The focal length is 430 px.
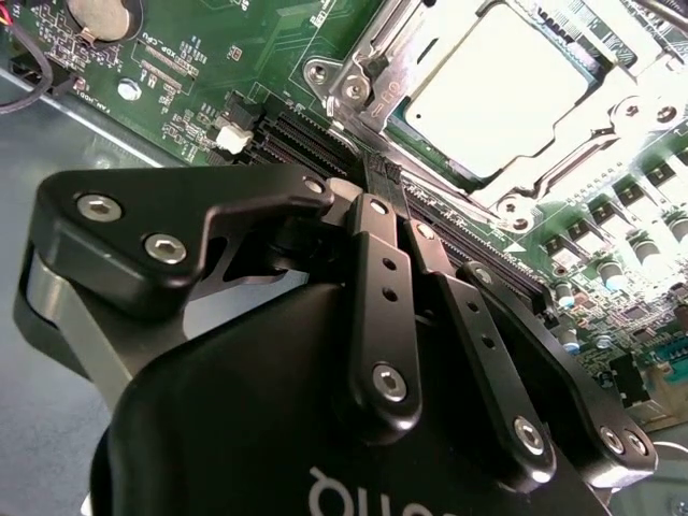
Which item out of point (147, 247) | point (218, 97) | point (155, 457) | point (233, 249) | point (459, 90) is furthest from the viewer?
point (218, 97)

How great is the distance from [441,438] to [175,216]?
2.48 inches

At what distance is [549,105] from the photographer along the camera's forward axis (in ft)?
0.423

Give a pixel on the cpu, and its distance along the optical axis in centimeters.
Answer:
(505, 90), 12.7 centimeters

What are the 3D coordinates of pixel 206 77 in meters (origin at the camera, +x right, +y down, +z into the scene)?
(-0.047, -0.062, 0.147)

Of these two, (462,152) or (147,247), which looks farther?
(462,152)

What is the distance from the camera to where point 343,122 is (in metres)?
0.145

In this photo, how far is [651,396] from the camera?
19.1 centimetres

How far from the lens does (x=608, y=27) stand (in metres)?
0.118

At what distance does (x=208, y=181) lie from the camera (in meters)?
0.095

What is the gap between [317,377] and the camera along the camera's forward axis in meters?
0.072

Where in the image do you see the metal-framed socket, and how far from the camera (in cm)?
[355,81], 13.4 cm

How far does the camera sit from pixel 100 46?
0.141 metres

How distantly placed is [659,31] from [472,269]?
0.083 meters

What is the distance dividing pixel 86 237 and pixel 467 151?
0.380ft

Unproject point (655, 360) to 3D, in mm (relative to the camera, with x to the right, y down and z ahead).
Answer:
(153, 51, 205)

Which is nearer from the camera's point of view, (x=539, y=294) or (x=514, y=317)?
(x=514, y=317)

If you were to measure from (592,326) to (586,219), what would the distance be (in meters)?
0.066

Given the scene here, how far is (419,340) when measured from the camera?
0.094 m
